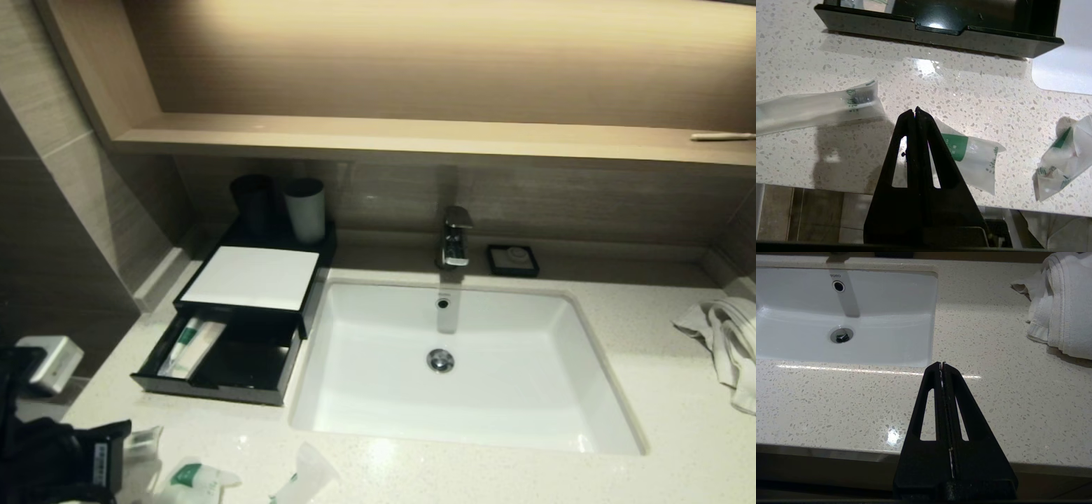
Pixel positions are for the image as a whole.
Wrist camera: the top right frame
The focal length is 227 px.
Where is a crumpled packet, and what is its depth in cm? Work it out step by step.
Position in the image: (1070, 154)
Endpoints: (1054, 141), (1081, 173)
Size in the image = sqrt((1081 - 1054)^2 + (173 - 141)^2) = 42 px
Real size ≈ 4.1 cm
Depth = focal length * real size / size in the image = 227 * 4.1 / 42 = 22.2 cm
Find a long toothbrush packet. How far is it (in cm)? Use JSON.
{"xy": [777, 117], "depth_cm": 21.9}
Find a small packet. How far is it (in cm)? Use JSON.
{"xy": [972, 154], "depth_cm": 19.4}
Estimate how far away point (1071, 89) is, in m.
0.373
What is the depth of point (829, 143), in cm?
23.1
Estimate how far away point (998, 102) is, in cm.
23.7
